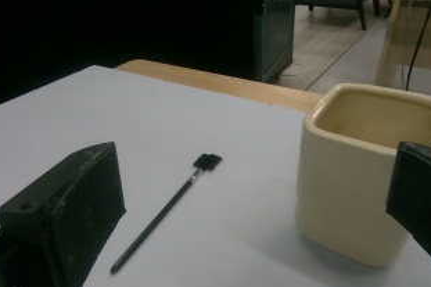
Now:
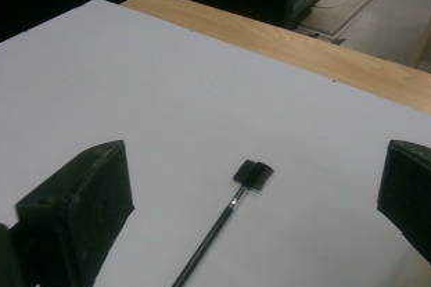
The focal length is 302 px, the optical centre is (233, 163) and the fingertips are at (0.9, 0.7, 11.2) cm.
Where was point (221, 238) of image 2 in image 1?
[183, 200]
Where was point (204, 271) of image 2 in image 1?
[169, 219]
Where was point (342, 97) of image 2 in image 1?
[275, 113]
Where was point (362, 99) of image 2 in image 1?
[289, 113]
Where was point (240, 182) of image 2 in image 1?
[197, 166]
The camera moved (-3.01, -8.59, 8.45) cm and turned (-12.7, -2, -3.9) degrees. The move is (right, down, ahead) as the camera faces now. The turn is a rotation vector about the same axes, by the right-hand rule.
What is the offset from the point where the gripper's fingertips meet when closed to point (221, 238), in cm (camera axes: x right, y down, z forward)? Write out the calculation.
Match in image 1: (183, 200)
Lens distortion: small
Corrected for the turn = (183, 200) rotated by (12.7, 2, 3.9) degrees = (194, 130)
Shift in y = 130 - 238 = -108 px
Pixels from centre = 130 - 163 = -33 px
Depth = (focal length * move down - pixels from centre * move ahead) / shift = (302 * (-8.59) - (-33) * 8.45) / (-108) = (-2594.18 - (-278.85)) / (-108) = -2315.33 / (-108) = 21.4 cm
Right of the camera = (x - centre x) * depth / focal length = (221 - 233) * 21.4 / 302 = -0.9 cm
Down from the camera = (y - centre y) * depth / focal length = (238 - 163) * 21.4 / 302 = 5.3 cm
Offset = (right, down, depth) - fingertips = (-0.9, 5.3, 21.4) - (0.9, 0.7, 11.2) = (-1.8, 4.6, 10.2) cm
Would the fingertips close on that exact spot? no
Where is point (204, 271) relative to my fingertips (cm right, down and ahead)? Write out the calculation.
Match in image 1: (169, 219)
Lens distortion: small
Corrected for the turn = (169, 219) rotated by (12.7, 2, 3.9) degrees = (179, 147)
Shift in y = 147 - 271 = -124 px
Pixels from centre = 147 - 163 = -16 px
Depth = (focal length * move down - pixels from centre * move ahead) / shift = (302 * (-8.59) - (-16) * 8.45) / (-124) = (-2594.18 - (-135.2)) / (-124) = -2458.98 / (-124) = 19.8 cm
Right of the camera = (x - centre x) * depth / focal length = (204 - 233) * 19.8 / 302 = -1.9 cm
Down from the camera = (y - centre y) * depth / focal length = (271 - 163) * 19.8 / 302 = 7.1 cm
Offset = (right, down, depth) - fingertips = (-1.9, 7.1, 19.8) - (0.9, 0.7, 11.2) = (-2.8, 6.4, 8.6) cm
Would the fingertips close on that exact spot? no
